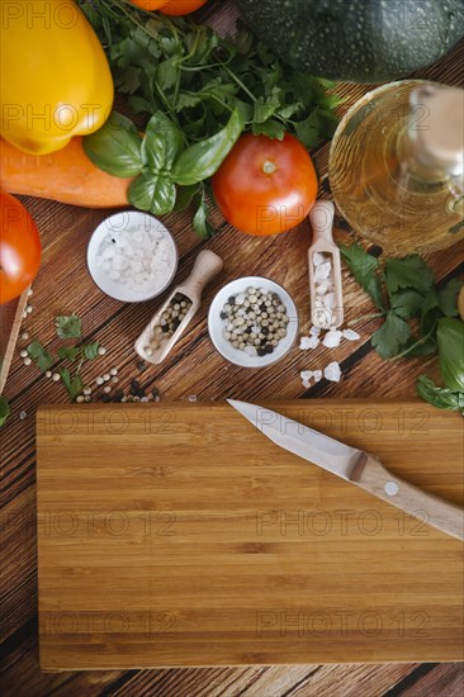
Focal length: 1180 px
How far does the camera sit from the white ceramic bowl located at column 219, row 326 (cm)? 77.2 cm.
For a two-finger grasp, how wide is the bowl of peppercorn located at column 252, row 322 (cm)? 5.9 cm.
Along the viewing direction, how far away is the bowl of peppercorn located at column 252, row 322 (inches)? 30.3 in.
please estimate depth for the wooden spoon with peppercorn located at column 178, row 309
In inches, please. 30.5 in.
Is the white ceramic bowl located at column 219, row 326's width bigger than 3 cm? Yes.
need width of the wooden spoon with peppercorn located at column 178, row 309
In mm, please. 20 mm.
